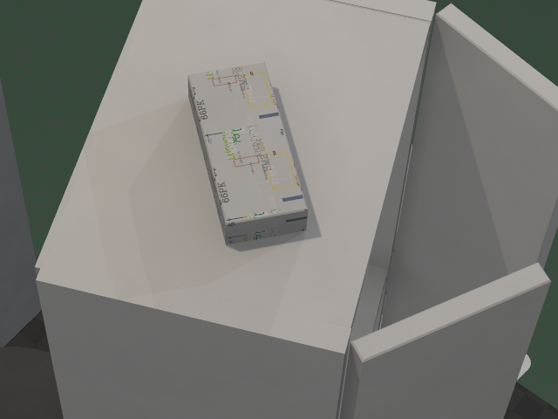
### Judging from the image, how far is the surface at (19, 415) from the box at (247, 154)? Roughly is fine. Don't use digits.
sixty-eight centimetres

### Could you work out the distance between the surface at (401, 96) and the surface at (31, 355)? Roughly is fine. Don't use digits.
sixty-seven centimetres

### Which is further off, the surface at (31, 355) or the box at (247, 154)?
the surface at (31, 355)

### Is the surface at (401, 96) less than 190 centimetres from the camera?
yes

